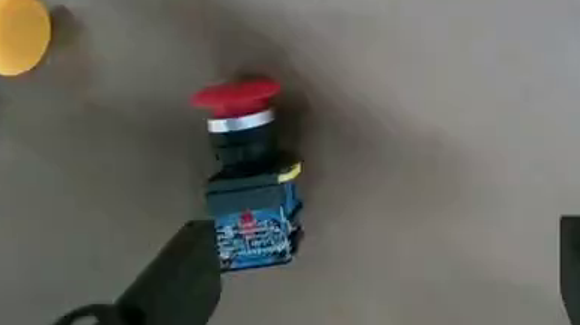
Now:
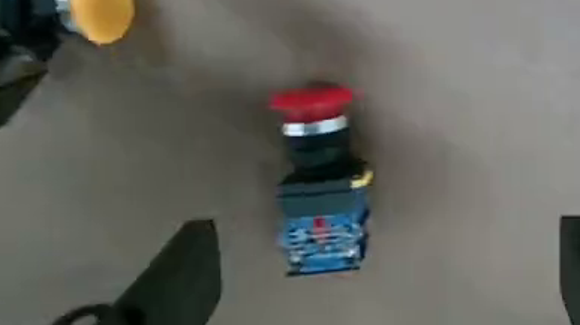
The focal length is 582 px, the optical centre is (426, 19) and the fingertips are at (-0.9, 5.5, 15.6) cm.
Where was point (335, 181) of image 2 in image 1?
[262, 176]
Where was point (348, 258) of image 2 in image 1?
[278, 252]
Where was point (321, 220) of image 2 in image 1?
[248, 216]
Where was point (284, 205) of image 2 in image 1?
[210, 203]
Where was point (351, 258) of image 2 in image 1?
[281, 252]
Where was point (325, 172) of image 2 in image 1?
[252, 168]
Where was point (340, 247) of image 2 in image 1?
[269, 242]
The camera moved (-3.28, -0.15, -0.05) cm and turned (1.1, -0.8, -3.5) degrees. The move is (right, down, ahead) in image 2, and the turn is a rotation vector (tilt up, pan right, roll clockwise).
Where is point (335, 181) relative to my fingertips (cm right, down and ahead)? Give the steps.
Match in image 1: (262, 176)
Lens distortion: small
With the camera's turn undone = (262, 176) rotated by (-1.1, 0.8, 3.5) degrees = (260, 177)
Disparity in x = 260 - 335 = -75 px
Pixels from centre = 260 - 426 = -166 px
Depth = (focal length · move right - pixels from centre · move ahead) / disparity = (582 · (-3.28) - (-166) · (-0.05)) / (-75) = (-1908.96 - 8.3) / (-75) = -1917.26 / (-75) = 25.6 cm
Right of the camera = (x - centre x) · depth / focal length = (335 - 426) · 25.6 / 582 = -4.0 cm
Down from the camera = (y - centre y) · depth / focal length = (181 - 19) · 25.6 / 582 = 7.1 cm
Offset = (right, down, depth) - fingertips = (-4.0, 7.1, 25.6) - (-0.9, 5.5, 15.6) = (-3.1, 1.6, 10.0) cm
Between the fingers? no
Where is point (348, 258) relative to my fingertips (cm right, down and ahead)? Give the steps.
Match in image 1: (278, 252)
Lens distortion: small
With the camera's turn undone = (278, 252) rotated by (-1.1, 0.8, 3.5) degrees = (271, 255)
Disparity in x = 271 - 348 = -77 px
Pixels from centre = 271 - 426 = -155 px
Depth = (focal length · move right - pixels from centre · move ahead) / disparity = (582 · (-3.28) - (-155) · (-0.05)) / (-77) = (-1908.96 - 7.75) / (-77) = -1916.71 / (-77) = 24.9 cm
Right of the camera = (x - centre x) · depth / focal length = (348 - 426) · 24.9 / 582 = -3.3 cm
Down from the camera = (y - centre y) · depth / focal length = (258 - 19) · 24.9 / 582 = 10.2 cm
Offset = (right, down, depth) - fingertips = (-3.3, 10.2, 24.9) - (-0.9, 5.5, 15.6) = (-2.4, 4.7, 9.3) cm
Between the fingers? no
